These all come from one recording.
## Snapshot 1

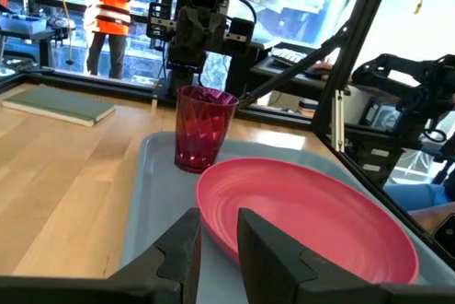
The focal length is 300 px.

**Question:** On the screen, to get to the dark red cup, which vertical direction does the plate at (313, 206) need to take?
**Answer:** Up

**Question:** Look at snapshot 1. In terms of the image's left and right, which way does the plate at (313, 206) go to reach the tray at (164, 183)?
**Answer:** Left

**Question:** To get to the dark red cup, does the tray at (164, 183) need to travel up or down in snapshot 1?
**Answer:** Up

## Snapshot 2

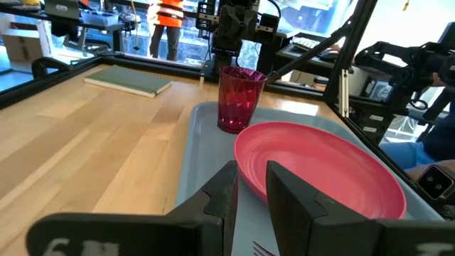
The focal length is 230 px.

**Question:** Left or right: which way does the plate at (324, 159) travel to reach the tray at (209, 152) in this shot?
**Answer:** Left

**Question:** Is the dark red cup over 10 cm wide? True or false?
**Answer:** False

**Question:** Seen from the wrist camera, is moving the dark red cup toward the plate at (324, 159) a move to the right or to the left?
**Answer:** Right

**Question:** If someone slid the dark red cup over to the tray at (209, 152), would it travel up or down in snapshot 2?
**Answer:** Down

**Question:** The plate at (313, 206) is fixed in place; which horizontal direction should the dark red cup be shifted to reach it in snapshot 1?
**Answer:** Right

